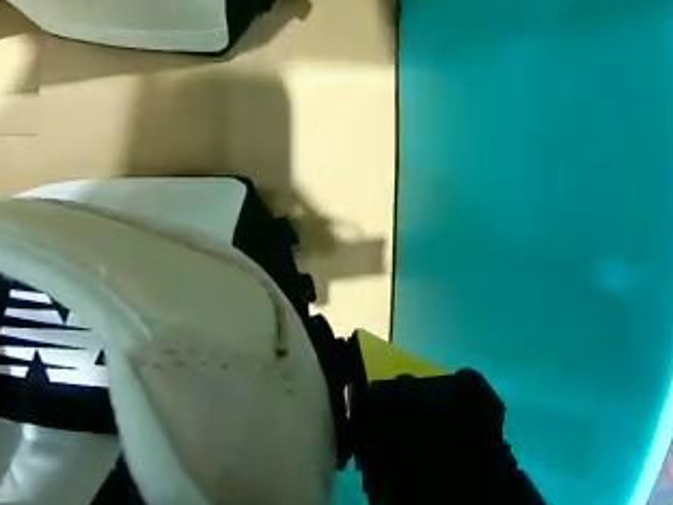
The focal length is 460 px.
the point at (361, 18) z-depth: 0.169 m
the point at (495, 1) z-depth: 0.112 m
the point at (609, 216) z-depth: 0.085 m
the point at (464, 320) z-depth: 0.143 m
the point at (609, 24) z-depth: 0.076 m
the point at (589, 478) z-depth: 0.088 m
